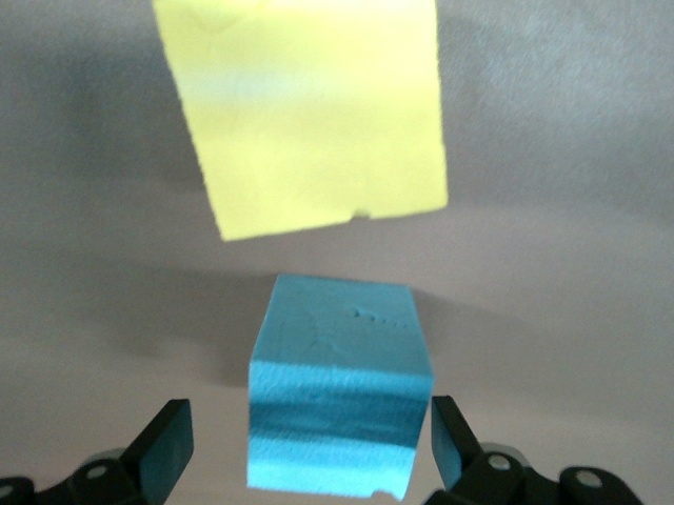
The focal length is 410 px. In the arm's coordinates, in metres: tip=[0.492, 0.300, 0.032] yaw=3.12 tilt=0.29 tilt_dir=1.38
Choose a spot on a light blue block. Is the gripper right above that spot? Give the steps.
Light blue block: at (340, 388)
Spot straight below the gripper: (312, 402)
Offset right in the picture: about 0.012 m
Offset up in the picture: about 0.025 m
Picture right, in the arm's axes = (cos(yaw), sin(yaw)) = (cos(3.12), sin(3.12)) = (-1.000, 0.022)
Picture up, in the arm's axes = (-sin(yaw), cos(yaw)) = (-0.022, -1.000)
Move = offset right * picture right + offset up * picture up = 0.012 * (-1.000, 0.022) + 0.025 * (-0.022, -1.000) = (-0.013, -0.025) m
Target = tip + move = (0.492, 0.300) + (-0.013, -0.025) = (0.479, 0.275) m
Distance to move = sqrt((-0.013)^2 + (-0.025)^2) = 0.028 m
Lined up (within 0.02 m)? 0.028 >= 0.02, so no
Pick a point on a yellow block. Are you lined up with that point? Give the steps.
Yellow block: at (316, 116)
Spot straight below the gripper: (312, 402)
Offset right in the picture: about 0.003 m
Offset up in the picture: about 0.107 m
Picture right, in the arm's axes = (cos(yaw), sin(yaw)) = (cos(3.12), sin(3.12)) = (-1.000, 0.022)
Picture up, in the arm's axes = (-sin(yaw), cos(yaw)) = (-0.022, -1.000)
Move = offset right * picture right + offset up * picture up = 0.003 * (-1.000, 0.022) + 0.107 * (-0.022, -1.000) = (-0.005, -0.107) m
Target = tip + move = (0.492, 0.300) + (-0.005, -0.107) = (0.487, 0.193) m
Distance to move = sqrt((-0.005)^2 + (-0.107)^2) = 0.107 m
Lined up (within 0.02 m)? 0.107 >= 0.02, so no
